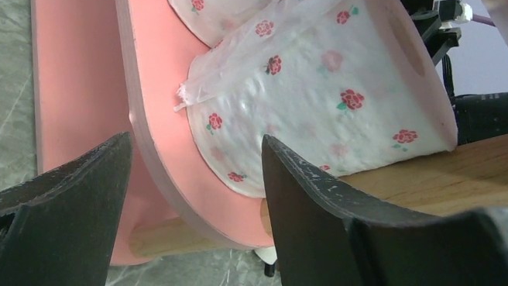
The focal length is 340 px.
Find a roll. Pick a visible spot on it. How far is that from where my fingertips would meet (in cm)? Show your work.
Where the fingertips would meet: pixel (195, 141), depth ≈ 14.9 cm
Roll: pixel (318, 77), depth ≈ 16.7 cm
Ahead = object depth - fingertip depth = 16.7 - 14.9 = 1.8 cm
Right of the fingertips ≈ 6.1 cm
Down from the fingertips ≈ -3.0 cm
Distance = √(ahead² + right² + down²) = √(1.8² + 6.1² + (-3.0)²) = 7.0 cm
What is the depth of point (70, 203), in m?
0.085
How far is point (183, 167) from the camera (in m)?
0.188
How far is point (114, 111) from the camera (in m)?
0.367
